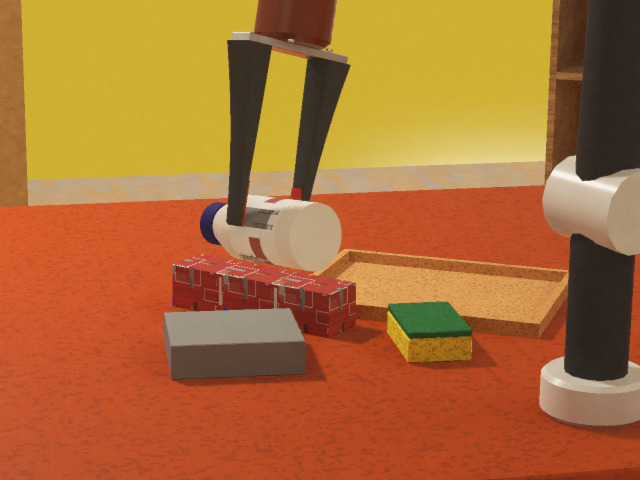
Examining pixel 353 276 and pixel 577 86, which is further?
pixel 577 86

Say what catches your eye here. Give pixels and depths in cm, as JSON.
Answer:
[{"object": "box", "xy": [265, 290], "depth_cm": 153.8}, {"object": "tray", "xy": [458, 283], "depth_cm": 168.2}]

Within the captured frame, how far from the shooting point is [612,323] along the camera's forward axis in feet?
4.227

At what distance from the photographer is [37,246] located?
182.0 centimetres

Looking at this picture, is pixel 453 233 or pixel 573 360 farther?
pixel 453 233

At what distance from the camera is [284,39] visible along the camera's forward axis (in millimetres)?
1086

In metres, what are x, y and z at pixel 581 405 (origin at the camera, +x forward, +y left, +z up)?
(1.289, -0.207, -0.131)

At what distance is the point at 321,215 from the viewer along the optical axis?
106.8 cm

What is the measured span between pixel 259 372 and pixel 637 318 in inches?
15.89

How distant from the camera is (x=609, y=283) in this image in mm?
1279

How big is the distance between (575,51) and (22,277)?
2.164m

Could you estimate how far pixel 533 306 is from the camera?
1.606m

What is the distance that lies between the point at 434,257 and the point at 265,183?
432.1 cm

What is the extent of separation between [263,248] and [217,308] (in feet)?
1.660

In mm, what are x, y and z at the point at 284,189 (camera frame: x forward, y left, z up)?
(5946, 130, 185)

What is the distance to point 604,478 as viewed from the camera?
121.2 centimetres

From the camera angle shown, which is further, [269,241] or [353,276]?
[353,276]

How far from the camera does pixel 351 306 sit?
1.536 m
